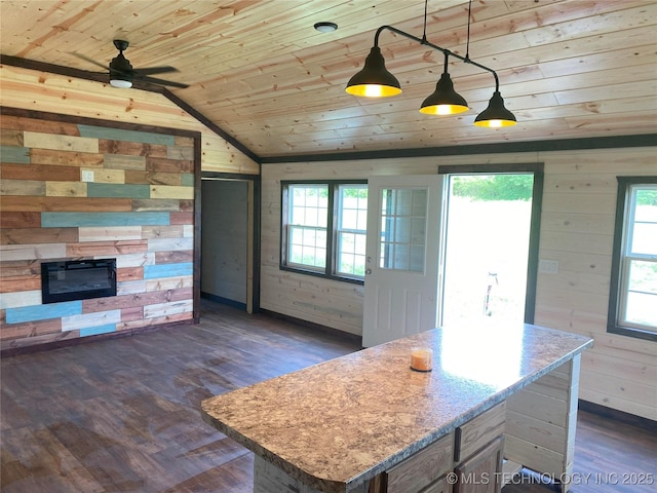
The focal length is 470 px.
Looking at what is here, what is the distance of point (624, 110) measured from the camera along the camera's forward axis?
3.44 metres

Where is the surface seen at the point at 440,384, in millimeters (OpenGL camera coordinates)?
(488, -599, -2027)

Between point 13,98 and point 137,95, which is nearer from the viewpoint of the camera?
point 13,98

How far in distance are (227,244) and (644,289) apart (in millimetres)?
5775

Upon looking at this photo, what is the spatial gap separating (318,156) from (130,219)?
8.08ft

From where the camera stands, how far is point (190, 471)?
116 inches

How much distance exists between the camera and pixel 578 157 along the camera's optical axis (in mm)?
3973

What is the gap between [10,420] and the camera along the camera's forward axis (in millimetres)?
3541

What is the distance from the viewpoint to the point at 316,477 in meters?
1.32

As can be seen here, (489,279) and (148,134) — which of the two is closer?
(148,134)

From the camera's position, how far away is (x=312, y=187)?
6473 millimetres

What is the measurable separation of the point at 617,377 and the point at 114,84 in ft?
16.0

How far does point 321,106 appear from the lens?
483cm

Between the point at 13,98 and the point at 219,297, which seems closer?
the point at 13,98

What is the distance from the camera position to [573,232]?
13.3 feet

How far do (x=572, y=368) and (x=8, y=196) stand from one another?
5.25 m

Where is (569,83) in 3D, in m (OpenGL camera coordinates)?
(1.73, 1.17, -3.35)

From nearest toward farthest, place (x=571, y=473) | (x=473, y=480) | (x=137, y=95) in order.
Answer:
(x=473, y=480) < (x=571, y=473) < (x=137, y=95)

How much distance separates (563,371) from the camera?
2.74 m

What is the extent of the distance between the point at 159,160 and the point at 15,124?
60.1 inches

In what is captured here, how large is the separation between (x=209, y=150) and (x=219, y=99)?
1.00m

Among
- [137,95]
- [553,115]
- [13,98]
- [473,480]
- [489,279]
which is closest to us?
[473,480]

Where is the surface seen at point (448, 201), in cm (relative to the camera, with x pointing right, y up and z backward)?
(125, 47, -488)
